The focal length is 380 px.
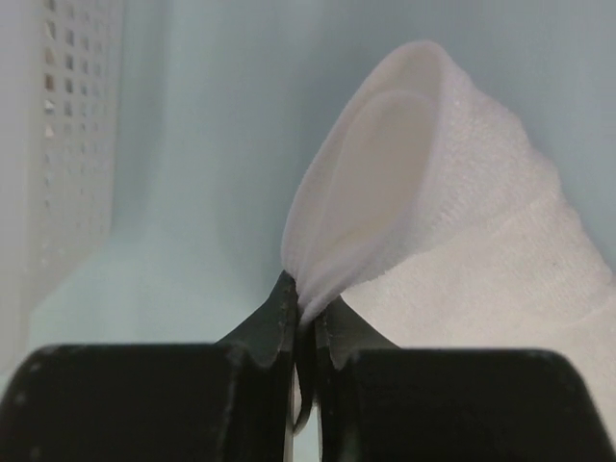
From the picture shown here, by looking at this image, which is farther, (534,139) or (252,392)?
(534,139)

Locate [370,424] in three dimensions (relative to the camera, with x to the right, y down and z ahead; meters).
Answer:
(0.005, 0.015, 0.030)

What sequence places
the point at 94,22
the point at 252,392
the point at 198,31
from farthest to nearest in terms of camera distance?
1. the point at 198,31
2. the point at 94,22
3. the point at 252,392

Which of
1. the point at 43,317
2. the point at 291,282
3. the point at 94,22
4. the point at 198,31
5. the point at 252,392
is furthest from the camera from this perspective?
the point at 43,317

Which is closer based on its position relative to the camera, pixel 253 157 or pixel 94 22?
pixel 94 22

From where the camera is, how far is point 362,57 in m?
0.200

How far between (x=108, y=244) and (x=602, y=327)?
0.969ft

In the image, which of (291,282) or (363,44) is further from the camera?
(363,44)

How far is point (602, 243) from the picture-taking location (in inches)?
7.75

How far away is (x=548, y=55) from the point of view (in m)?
0.183

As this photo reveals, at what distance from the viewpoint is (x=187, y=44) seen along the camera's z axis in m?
0.216

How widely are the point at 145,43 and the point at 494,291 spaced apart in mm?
233

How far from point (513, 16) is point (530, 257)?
0.121m

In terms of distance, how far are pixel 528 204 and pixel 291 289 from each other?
0.413 feet

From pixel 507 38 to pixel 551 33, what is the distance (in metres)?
0.020

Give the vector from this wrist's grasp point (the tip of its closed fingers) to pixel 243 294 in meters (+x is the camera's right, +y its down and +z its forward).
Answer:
(-0.039, 0.023, 0.098)

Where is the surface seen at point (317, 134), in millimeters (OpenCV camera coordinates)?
(6, -57, 215)

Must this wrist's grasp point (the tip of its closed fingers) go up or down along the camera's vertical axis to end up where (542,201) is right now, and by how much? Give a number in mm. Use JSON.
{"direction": "up", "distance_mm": 33}

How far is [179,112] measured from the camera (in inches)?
8.98

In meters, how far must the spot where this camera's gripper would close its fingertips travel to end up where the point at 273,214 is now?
0.089

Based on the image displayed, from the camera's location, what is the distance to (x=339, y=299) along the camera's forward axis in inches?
4.26

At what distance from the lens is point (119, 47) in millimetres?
203

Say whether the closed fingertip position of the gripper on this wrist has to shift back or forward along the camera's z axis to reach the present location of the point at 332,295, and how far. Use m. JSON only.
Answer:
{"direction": "back", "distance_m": 0.042}

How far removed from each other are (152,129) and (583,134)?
0.782 ft

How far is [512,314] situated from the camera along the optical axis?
0.195 metres

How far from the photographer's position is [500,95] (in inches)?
7.54

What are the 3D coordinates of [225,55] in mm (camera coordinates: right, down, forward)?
(-46, -103, 215)
